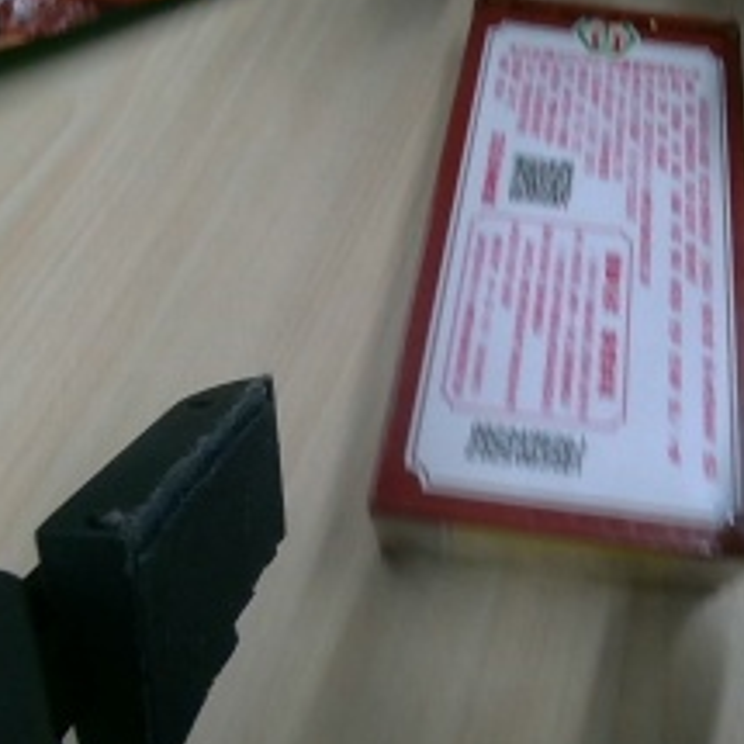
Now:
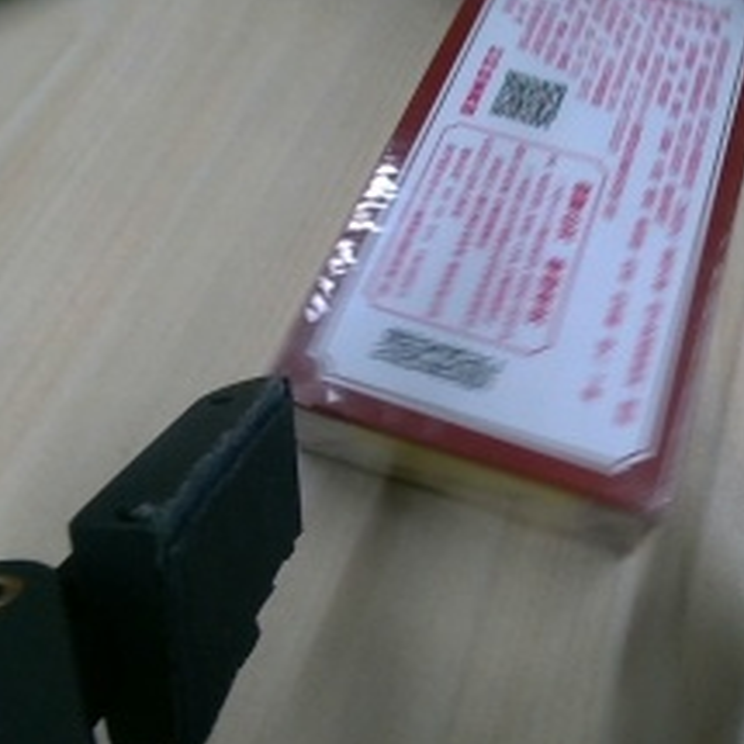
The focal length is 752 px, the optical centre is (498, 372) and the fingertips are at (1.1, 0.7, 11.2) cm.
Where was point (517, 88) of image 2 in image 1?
[528, 171]
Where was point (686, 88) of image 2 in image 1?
[680, 149]
